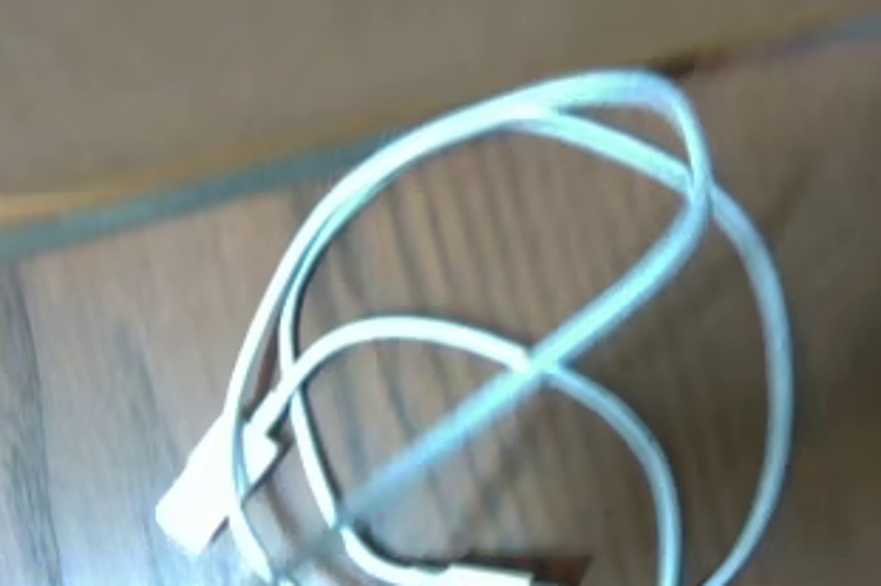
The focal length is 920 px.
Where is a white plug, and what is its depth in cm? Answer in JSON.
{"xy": [194, 505], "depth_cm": 19.3}
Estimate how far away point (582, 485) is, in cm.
19.2
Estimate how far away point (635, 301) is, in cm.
19.7
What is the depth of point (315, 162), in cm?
20.1
